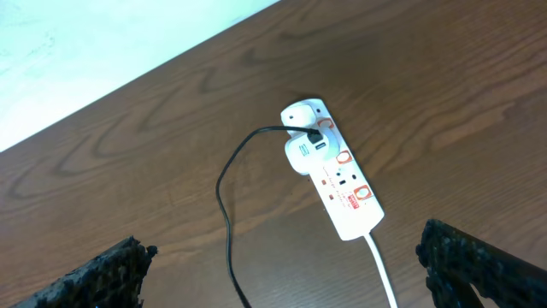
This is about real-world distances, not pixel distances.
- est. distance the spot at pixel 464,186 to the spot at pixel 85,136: 65 centimetres
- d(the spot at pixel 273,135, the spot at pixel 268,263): 19 centimetres
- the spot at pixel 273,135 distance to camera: 45 centimetres
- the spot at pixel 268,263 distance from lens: 40 centimetres
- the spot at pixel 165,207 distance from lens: 46 centimetres
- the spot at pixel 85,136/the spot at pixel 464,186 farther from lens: the spot at pixel 85,136
